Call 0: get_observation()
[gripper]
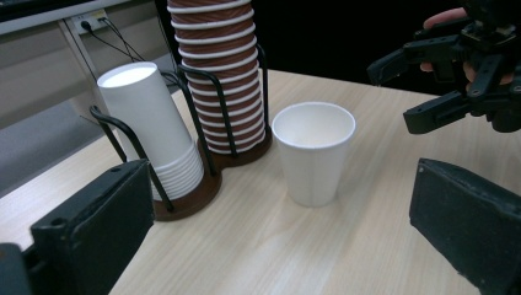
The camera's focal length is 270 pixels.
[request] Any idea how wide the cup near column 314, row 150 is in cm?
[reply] Approximately 6.0 cm.
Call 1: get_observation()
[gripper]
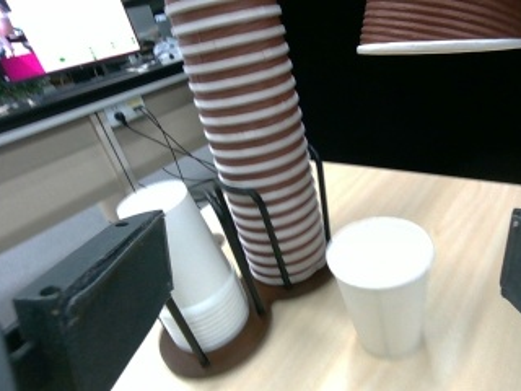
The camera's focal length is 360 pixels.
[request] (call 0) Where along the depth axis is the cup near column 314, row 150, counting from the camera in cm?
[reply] Maybe 22.2 cm.
